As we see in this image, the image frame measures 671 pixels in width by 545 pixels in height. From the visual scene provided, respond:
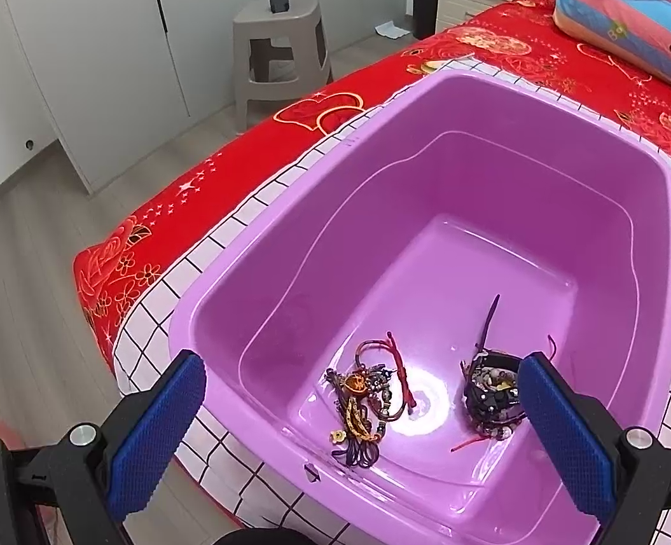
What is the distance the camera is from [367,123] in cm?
27.7

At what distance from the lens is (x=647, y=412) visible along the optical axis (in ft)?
0.457

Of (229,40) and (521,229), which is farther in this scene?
(229,40)

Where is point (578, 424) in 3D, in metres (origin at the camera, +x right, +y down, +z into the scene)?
(0.054, 0.036, 0.071)

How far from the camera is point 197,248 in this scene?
456 millimetres

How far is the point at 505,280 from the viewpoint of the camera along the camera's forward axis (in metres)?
0.400

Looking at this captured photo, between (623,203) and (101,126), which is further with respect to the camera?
(101,126)

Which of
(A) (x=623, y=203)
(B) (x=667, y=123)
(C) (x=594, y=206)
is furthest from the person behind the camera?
(B) (x=667, y=123)

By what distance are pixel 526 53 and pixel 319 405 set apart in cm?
90.7

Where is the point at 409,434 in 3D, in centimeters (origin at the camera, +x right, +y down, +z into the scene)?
(6.4, 14.5, 32.1)

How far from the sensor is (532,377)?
9.7cm

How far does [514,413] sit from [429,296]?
0.506ft

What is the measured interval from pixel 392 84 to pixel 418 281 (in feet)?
1.427

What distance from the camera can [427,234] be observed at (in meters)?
0.440

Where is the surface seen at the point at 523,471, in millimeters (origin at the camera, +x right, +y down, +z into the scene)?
(144, 161, 253)

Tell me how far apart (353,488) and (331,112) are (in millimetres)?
582

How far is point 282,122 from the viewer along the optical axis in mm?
599

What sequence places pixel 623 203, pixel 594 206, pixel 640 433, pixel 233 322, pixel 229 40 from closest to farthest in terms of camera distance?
pixel 640 433
pixel 233 322
pixel 623 203
pixel 594 206
pixel 229 40

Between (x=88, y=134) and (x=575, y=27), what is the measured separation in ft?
5.445

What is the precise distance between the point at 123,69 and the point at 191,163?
45.7 centimetres

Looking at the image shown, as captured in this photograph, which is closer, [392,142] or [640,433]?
[640,433]

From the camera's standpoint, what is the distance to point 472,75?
1.046 feet

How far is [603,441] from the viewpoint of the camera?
6.3cm
